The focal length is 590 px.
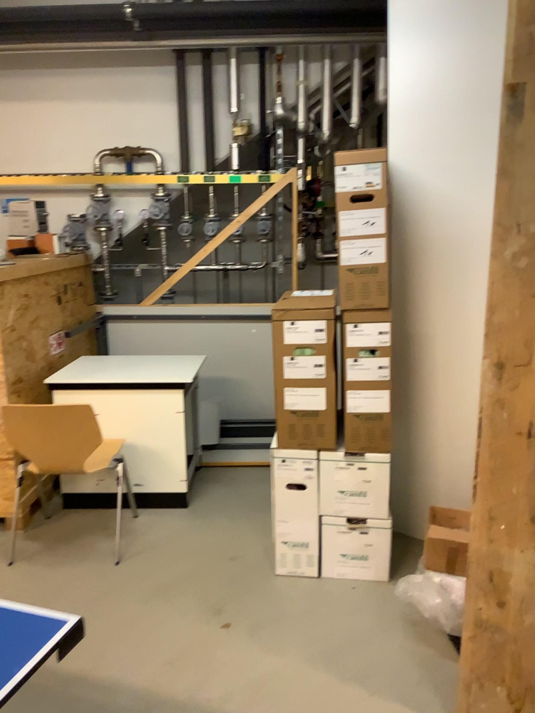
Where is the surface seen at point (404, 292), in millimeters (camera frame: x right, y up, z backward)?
(626, 256, -2689)

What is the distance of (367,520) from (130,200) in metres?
3.35

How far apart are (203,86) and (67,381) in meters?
2.67

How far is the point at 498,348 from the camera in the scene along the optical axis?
1.65 metres

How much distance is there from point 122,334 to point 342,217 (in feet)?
8.17

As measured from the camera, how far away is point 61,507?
3.35m

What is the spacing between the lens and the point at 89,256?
4621 mm

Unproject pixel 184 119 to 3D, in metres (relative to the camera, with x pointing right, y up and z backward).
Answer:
(-0.65, 1.81, -4.69)

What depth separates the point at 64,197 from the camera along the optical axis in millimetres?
4617

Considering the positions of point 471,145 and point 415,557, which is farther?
point 415,557

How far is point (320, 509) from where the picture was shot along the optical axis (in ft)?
8.53

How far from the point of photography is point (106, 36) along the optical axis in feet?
12.9

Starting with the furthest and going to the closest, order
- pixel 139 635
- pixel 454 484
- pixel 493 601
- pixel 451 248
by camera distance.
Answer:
pixel 454 484, pixel 451 248, pixel 139 635, pixel 493 601

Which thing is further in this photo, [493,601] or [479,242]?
[479,242]

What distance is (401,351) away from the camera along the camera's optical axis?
2773 millimetres

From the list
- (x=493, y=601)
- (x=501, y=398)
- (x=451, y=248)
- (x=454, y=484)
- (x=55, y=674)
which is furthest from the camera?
(x=454, y=484)

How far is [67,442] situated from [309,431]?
1119mm

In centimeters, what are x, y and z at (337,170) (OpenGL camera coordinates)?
(28, 70, -232)

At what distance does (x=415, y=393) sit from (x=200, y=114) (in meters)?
3.05

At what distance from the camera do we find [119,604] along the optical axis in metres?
2.51

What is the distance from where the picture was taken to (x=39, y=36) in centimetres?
378

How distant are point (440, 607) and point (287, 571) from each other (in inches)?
27.2

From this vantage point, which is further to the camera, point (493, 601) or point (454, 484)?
point (454, 484)
